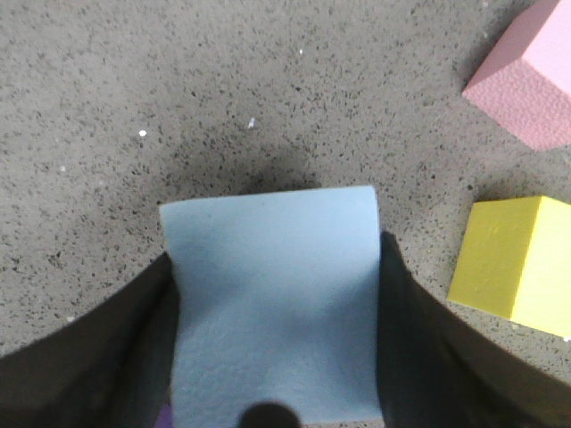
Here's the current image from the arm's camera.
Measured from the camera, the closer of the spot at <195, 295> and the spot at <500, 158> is the spot at <195, 295>.
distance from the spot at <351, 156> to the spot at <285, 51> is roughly 74 mm
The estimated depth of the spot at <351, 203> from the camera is 114 mm.
